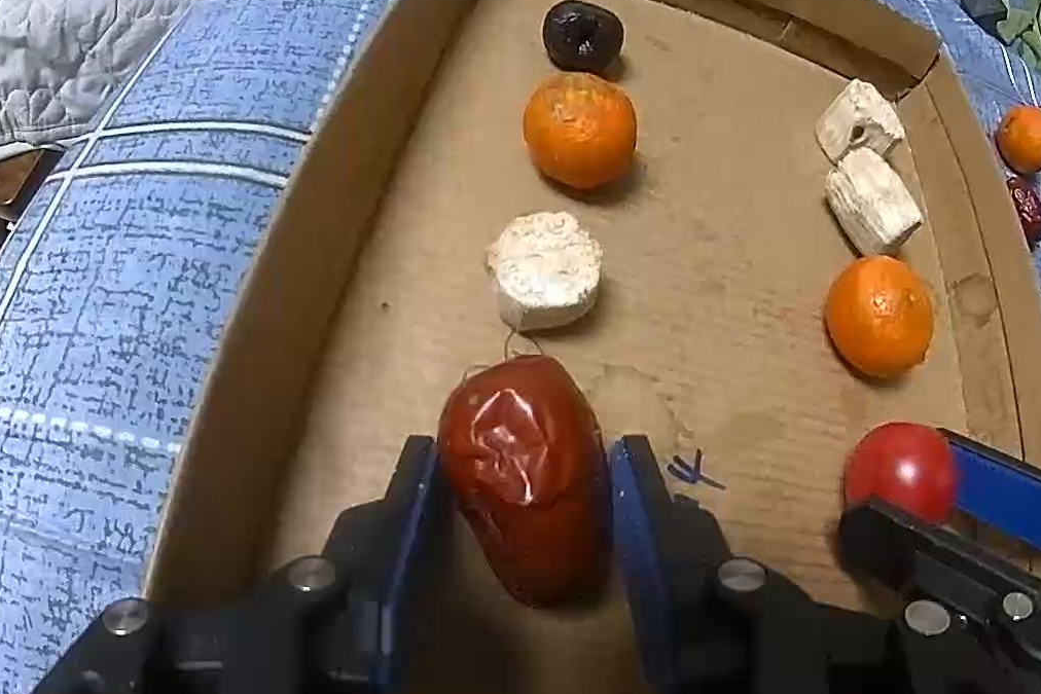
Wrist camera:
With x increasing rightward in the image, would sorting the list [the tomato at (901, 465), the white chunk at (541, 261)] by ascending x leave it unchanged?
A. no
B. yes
A. no
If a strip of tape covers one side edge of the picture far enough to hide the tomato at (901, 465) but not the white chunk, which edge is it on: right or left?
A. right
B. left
A. right
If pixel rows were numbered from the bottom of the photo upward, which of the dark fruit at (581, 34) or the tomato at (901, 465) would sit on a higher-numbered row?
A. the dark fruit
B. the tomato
A. the dark fruit
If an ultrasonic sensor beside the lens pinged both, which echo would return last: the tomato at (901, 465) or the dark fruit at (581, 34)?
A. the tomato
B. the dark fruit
B. the dark fruit
